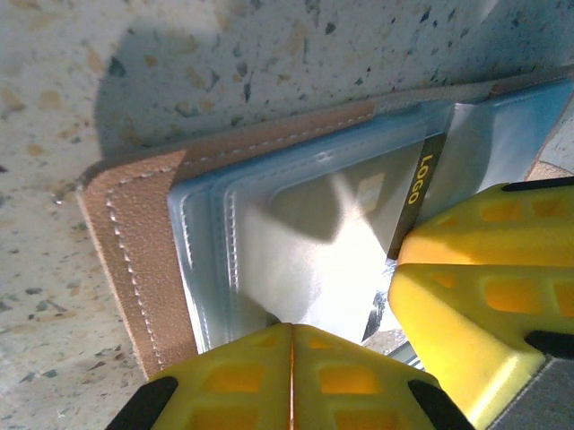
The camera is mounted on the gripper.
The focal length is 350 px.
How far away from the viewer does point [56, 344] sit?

about 6.6 centimeters

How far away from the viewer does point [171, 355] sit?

about 8.0 centimeters

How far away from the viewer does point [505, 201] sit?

about 10.5 centimeters

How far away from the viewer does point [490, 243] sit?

about 9.7 centimeters

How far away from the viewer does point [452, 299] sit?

about 8.0 centimeters

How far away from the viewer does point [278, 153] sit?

about 6.6 centimeters

